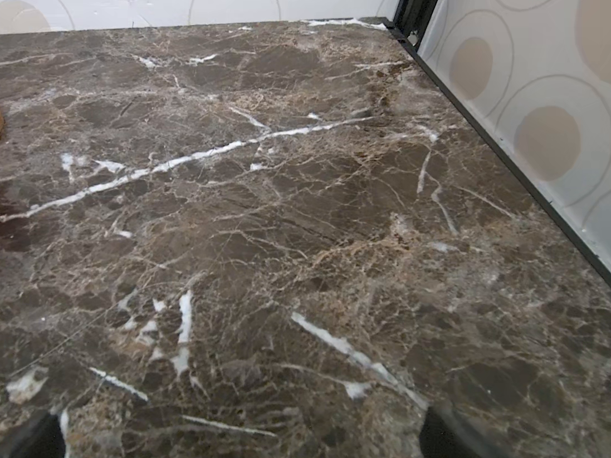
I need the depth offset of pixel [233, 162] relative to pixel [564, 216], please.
-92 mm.
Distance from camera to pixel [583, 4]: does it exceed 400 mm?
No.
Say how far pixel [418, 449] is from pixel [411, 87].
263 mm.
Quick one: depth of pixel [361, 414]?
170 mm.
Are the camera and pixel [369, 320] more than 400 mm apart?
No.
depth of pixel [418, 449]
167 mm.
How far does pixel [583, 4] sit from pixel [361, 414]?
322 mm.
